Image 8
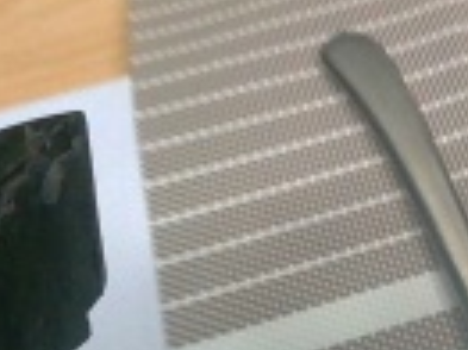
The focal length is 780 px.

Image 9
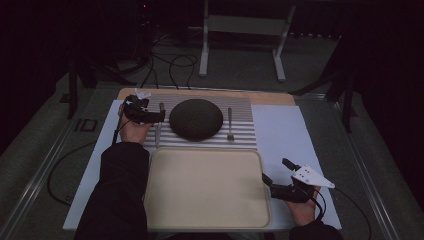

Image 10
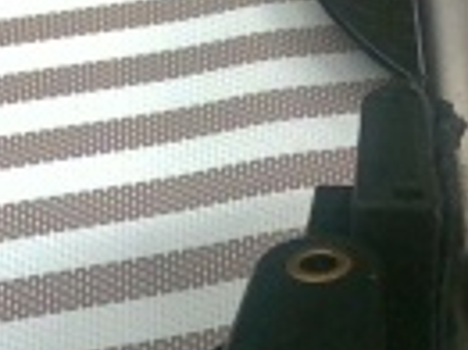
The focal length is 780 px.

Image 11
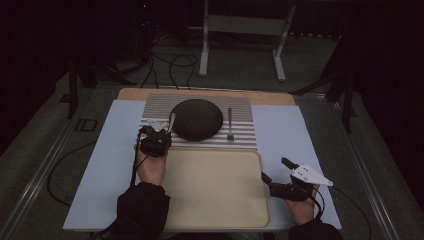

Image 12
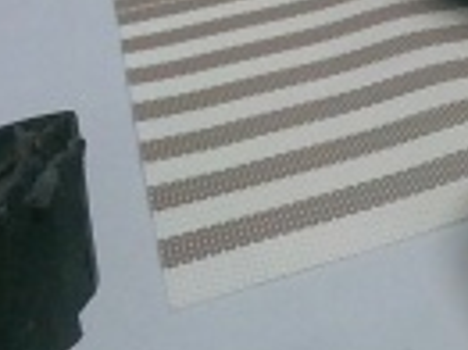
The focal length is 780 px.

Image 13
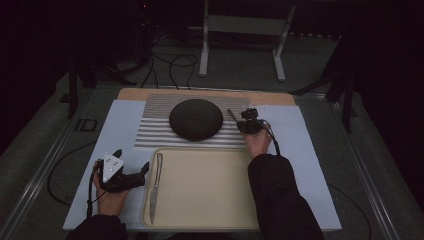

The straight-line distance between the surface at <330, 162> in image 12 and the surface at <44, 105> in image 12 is 108 mm.
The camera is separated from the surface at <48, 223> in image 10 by 221 mm.
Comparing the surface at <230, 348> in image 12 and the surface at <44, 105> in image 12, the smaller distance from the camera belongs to the surface at <230, 348> in image 12.
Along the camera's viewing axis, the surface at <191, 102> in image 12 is 272 mm out.
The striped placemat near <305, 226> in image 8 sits 213 mm from the camera.
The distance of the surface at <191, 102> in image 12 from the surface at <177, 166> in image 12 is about 33 mm.
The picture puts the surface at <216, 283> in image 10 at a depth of 204 mm.
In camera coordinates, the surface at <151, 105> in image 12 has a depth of 275 mm.
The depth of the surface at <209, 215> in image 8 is 223 mm.
